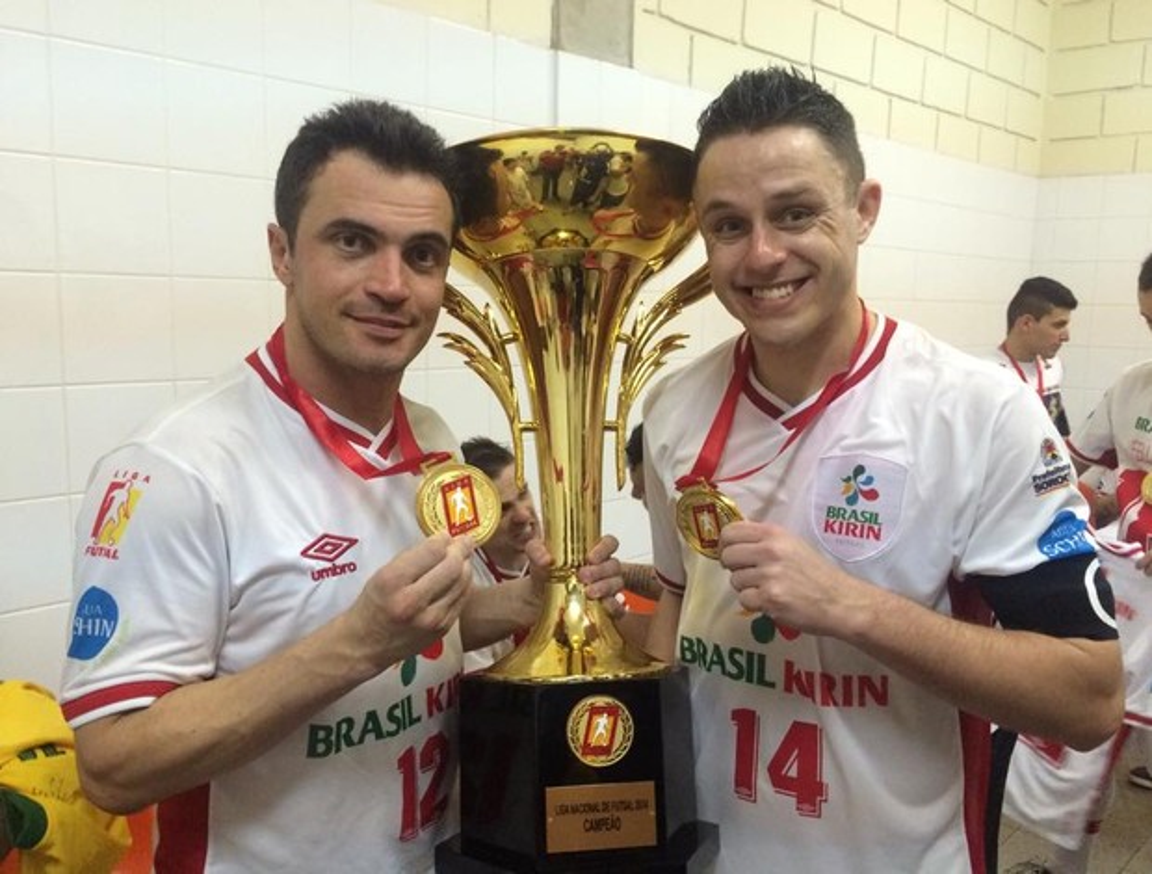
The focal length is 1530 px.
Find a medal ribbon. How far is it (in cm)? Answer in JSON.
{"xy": [729, 411], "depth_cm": 136.1}
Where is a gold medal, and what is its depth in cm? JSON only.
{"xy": [458, 501], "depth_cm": 125.3}
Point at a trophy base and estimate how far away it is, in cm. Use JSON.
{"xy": [578, 776], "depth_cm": 124.1}
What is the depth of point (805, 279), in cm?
127.6
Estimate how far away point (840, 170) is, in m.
1.280
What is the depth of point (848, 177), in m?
1.291
